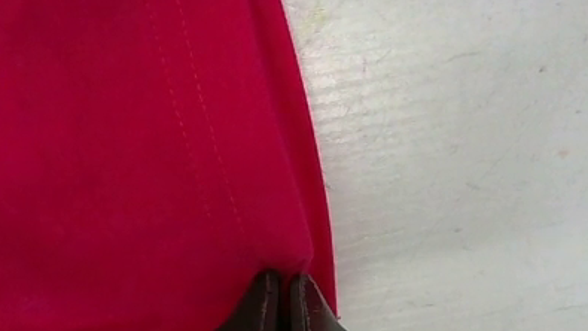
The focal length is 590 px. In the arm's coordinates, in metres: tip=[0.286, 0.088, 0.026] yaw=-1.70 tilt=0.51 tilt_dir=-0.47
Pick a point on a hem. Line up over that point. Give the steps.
Hem: at (186, 75)
Where the gripper would land: (277, 266)
Offset right in the image ≈ -0.021 m
Offset up in the image ≈ 0.052 m
Image right, in the arm's axes = (cos(yaw), sin(yaw)) = (cos(-1.70), sin(-1.70)) = (-0.129, -0.992)
Image up, in the arm's axes = (-sin(yaw), cos(yaw)) = (0.992, -0.129)
Move = offset right × image right + offset up × image up = -0.021 × (-0.129, -0.992) + 0.052 × (0.992, -0.129) = (0.054, 0.014) m
Target = tip + move = (0.286, 0.088) + (0.054, 0.014) = (0.340, 0.102) m
Distance to move = √(0.054² + 0.014²) = 0.056 m
Lined up before the move (within 0.02 m)? 0.056 ≥ 0.02, so no
